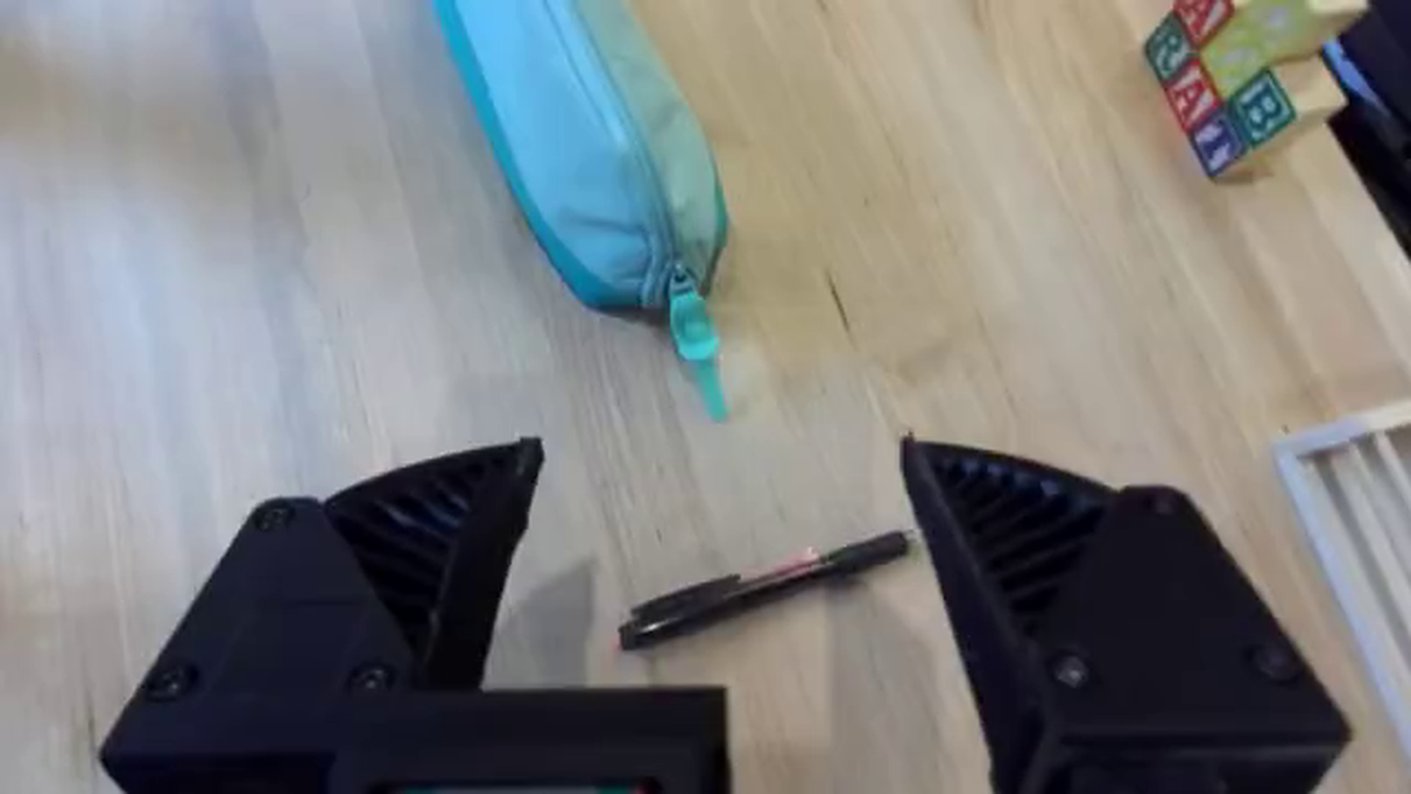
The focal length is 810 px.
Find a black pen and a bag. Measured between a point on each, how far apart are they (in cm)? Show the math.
Black pen: at (702, 605), depth ≈ 32.8 cm
Bag: at (589, 124), depth ≈ 30.1 cm
Gap in the image plane ≈ 19.1 cm
Depth gap = 32.8 − 30.1 = 2.7 cm
Total distance = √(gap in the image plane² + depth gap²) = √(19.1² + 2.7²) = 19.3 cm
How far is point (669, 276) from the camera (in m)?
0.333
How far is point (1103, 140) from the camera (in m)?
0.435
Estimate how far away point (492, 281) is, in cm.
37.0
